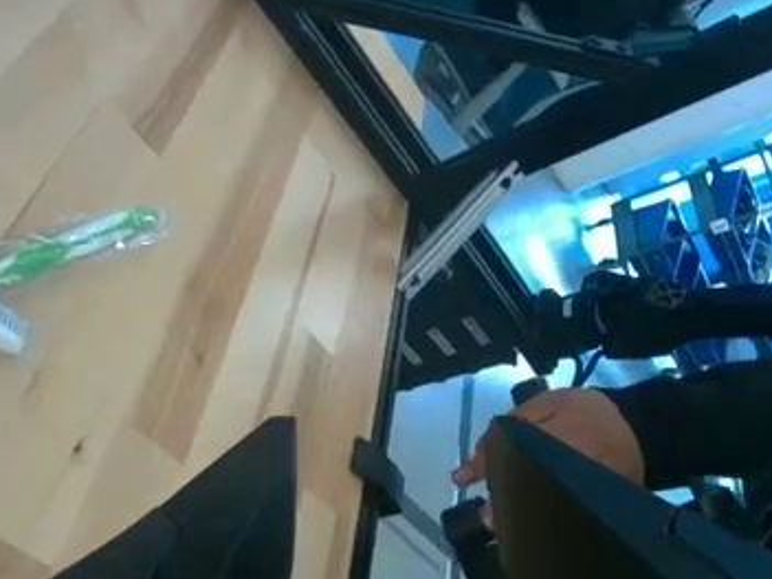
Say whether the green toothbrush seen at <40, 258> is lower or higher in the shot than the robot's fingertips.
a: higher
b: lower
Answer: a
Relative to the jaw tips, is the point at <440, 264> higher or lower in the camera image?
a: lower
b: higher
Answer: b
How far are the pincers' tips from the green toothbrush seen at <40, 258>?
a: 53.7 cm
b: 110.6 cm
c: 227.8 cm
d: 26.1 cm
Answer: d
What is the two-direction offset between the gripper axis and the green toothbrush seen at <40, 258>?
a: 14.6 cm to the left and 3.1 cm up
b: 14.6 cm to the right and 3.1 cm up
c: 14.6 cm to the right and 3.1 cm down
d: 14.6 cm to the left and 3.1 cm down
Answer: d
